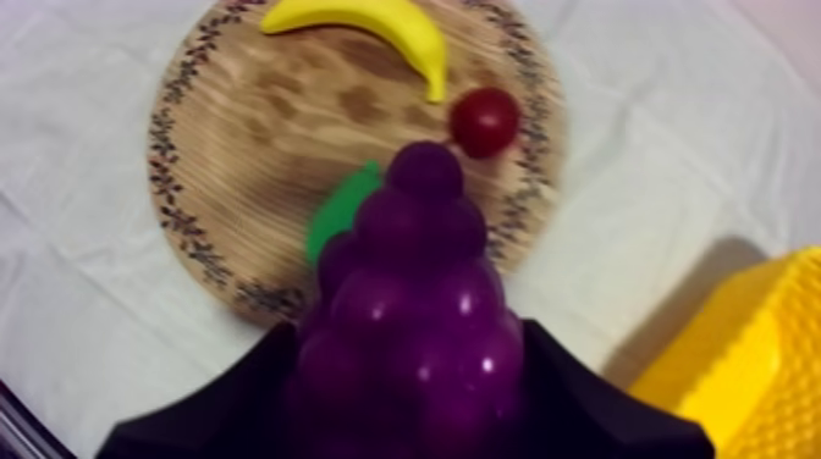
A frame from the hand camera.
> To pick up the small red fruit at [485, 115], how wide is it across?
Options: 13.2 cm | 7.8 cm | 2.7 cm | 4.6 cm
4.6 cm
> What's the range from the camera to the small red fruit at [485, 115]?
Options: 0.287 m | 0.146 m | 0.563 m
0.287 m
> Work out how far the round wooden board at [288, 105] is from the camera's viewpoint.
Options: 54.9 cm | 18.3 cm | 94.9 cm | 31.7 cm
31.7 cm
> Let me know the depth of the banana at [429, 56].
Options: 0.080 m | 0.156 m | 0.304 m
0.304 m
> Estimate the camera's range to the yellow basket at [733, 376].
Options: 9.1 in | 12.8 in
12.8 in
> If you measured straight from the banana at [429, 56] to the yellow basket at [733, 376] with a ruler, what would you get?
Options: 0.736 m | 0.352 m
0.352 m
